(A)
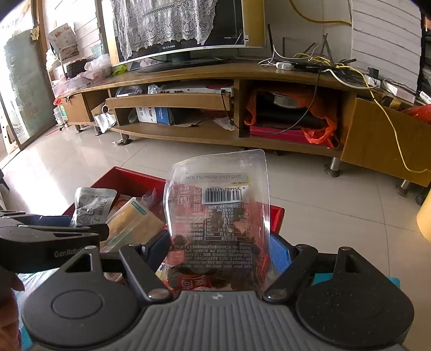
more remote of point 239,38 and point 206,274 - point 239,38
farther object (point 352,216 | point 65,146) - point 65,146
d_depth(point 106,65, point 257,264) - 909 mm
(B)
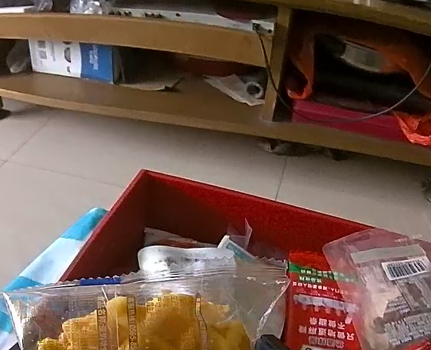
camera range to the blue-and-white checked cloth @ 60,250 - 377 mm
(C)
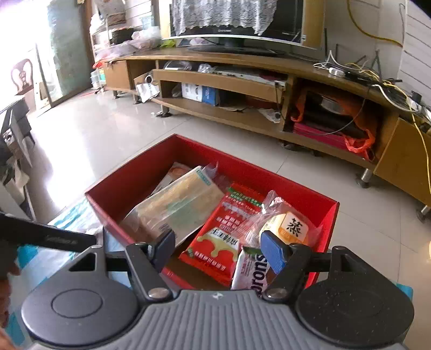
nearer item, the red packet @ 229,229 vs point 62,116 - the red packet @ 229,229
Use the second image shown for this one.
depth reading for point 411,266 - 289 mm
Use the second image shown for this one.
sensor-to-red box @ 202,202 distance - 361 mm
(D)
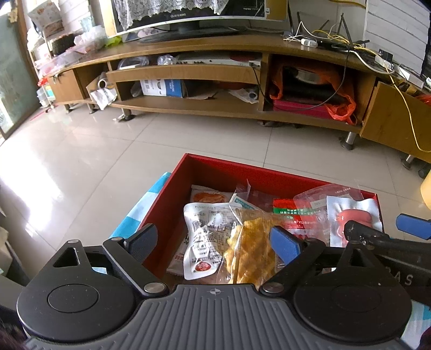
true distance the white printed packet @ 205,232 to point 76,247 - 135 mm
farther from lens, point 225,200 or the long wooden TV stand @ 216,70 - the long wooden TV stand @ 216,70
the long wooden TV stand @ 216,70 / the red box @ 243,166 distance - 497 mm
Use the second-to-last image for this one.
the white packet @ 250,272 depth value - 189 mm
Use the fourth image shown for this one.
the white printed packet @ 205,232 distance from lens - 197 mm
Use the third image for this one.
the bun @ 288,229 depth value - 206 mm
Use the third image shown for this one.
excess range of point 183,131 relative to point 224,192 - 704 mm
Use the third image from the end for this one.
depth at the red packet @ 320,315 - 294 mm
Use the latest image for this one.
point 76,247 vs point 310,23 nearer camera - point 76,247
